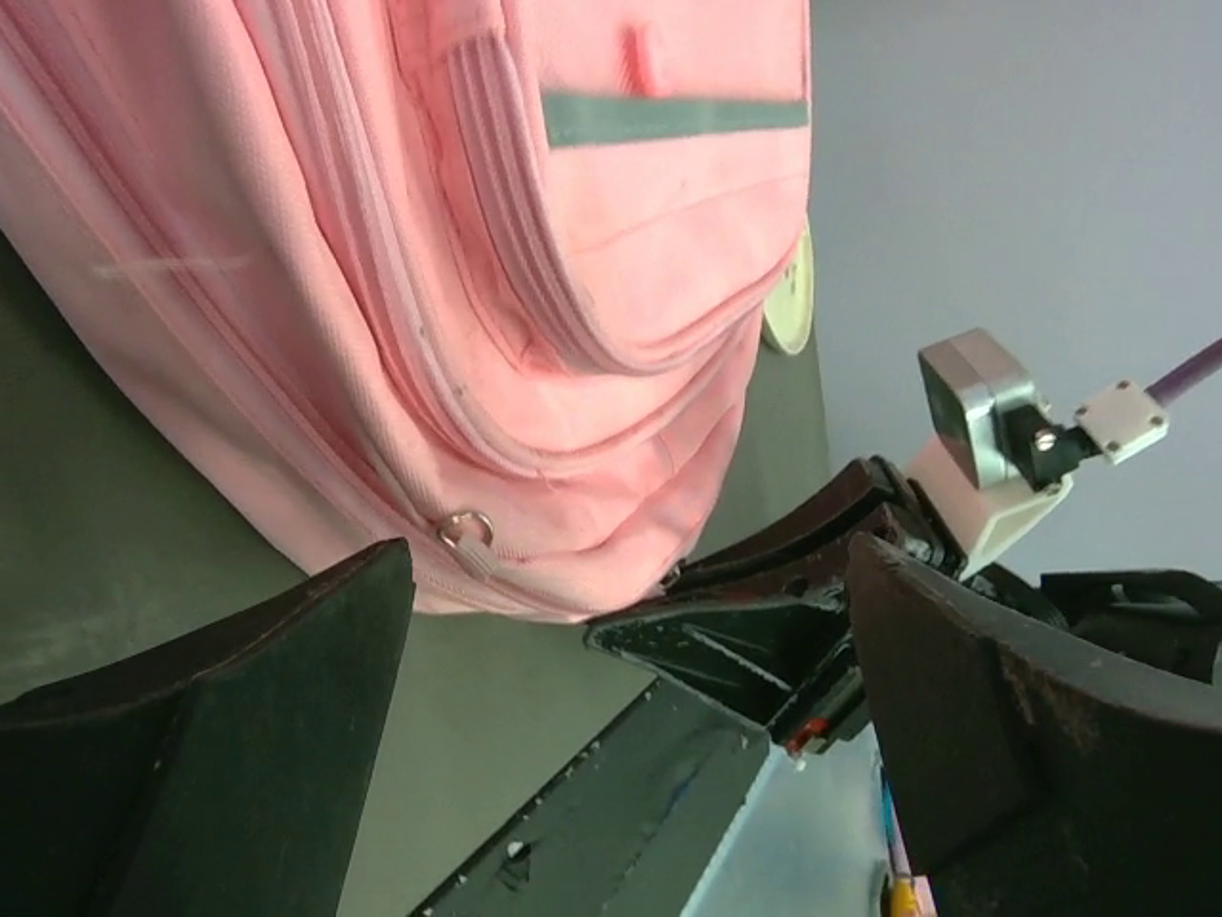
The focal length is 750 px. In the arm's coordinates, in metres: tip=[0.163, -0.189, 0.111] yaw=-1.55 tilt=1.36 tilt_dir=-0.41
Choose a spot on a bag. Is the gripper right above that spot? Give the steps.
Bag: pixel (426, 266)
Where the gripper would land: (512, 561)
Gap right in the image ≈ -0.041 m
Gap up in the image ≈ 0.049 m
Image right, in the arm's axes = (cos(yaw), sin(yaw)) = (cos(-1.55), sin(-1.55)) = (0.021, -1.000)
Image up, in the arm's axes = (-sin(yaw), cos(yaw)) = (1.000, 0.021)
Move = gap right × image right + gap up × image up = -0.041 × (0.021, -1.000) + 0.049 × (1.000, 0.021) = (0.048, 0.042) m
Goal = tip + move = (0.163, -0.189) + (0.048, 0.042) = (0.211, -0.147) m
Distance to move = √(0.048² + 0.042²) = 0.064 m
Lined up (within 0.02 m)? 0.064 ≥ 0.02, so no
